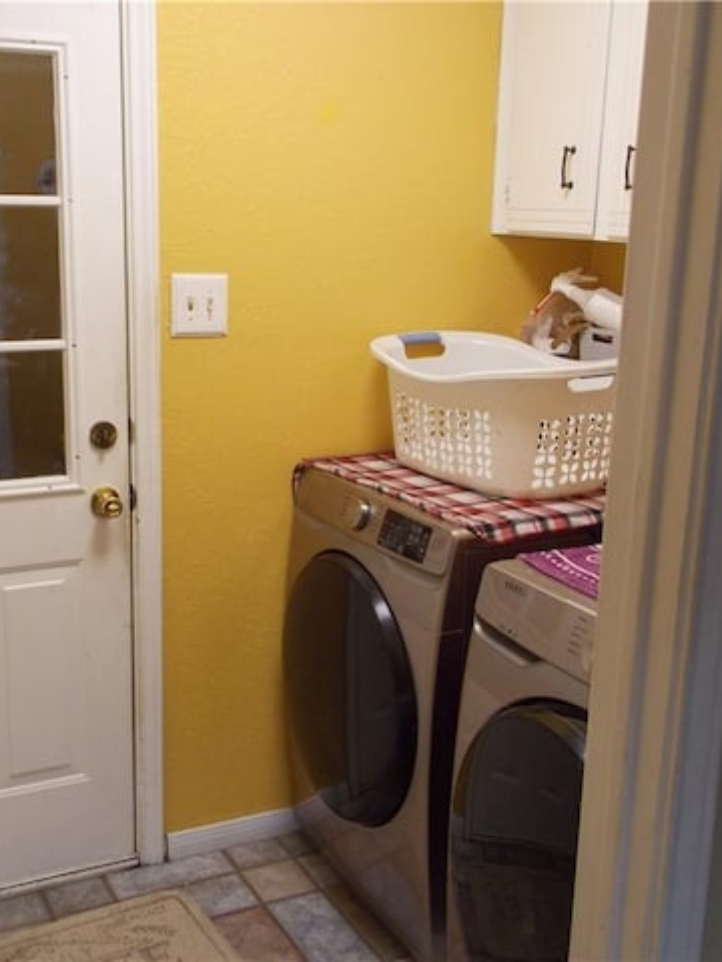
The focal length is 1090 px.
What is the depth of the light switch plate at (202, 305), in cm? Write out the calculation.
Edges: (199, 273), (199, 337)
Real size ≈ 13.3 cm
Size in pixels = 337 − 273 = 64 px
Depth = focal length × real size / size in pixels = 1090 × 13.3 / 64 = 226.5 cm
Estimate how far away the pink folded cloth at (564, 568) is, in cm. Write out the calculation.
Edges: (519, 559), (601, 549)
Real size ≈ 13.1 cm
Size in pixels = √((601 − 519)² + (559 − 549)²) = 83 px
Depth = focal length × real size / size in pixels = 1090 × 13.1 / 83 = 172.0 cm
